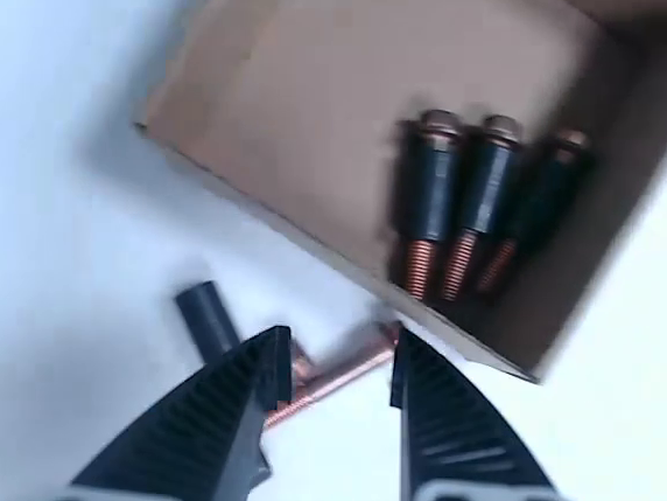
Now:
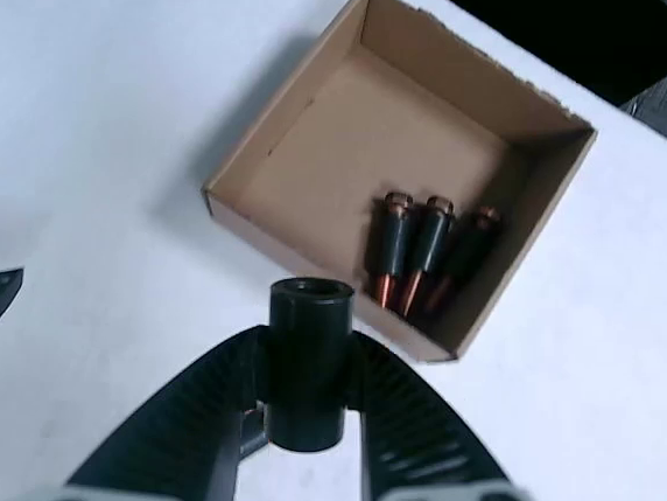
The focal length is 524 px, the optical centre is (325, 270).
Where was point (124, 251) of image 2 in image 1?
[47, 212]
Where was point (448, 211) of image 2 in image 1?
[511, 138]
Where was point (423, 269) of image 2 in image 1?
[475, 228]
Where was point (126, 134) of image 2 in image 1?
[37, 38]
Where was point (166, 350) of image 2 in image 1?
[115, 349]
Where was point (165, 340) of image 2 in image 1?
[113, 335]
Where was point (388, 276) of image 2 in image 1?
[424, 239]
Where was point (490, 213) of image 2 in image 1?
[574, 138]
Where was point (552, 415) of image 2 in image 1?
[646, 419]
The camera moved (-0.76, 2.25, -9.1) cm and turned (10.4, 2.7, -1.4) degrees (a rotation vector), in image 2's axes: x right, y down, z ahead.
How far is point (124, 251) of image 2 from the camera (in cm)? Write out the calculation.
Same point in image 1: (47, 212)
Lens distortion: small
With the camera's turn undone = (47, 212) rotated by (-10.4, -2.7, 1.4) degrees = (16, 300)
Disparity in x = 16 - 124 = -108 px
Pixels from centre = 16 - 325 = -309 px
Depth = (focal length * move right - pixels from centre * move ahead) / disparity = (524 * (-0.76) - (-309) * (-9.1)) / (-108) = (-398.24 - 2811.9) / (-108) = -3210.14 / (-108) = 29.7 cm
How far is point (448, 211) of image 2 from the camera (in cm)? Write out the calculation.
Same point in image 1: (511, 138)
Lens distortion: small
With the camera's turn undone = (511, 138) rotated by (-10.4, -2.7, 1.4) degrees = (481, 241)
Disparity in x = 481 - 448 = 33 px
Pixels from centre = 481 - 325 = 156 px
Depth = (focal length * move right - pixels from centre * move ahead) / disparity = (524 * (-0.76) - 156 * (-9.1)) / 33 = (-398.24 - (-1419.6)) / 33 = 1021.36 / 33 = 31.0 cm
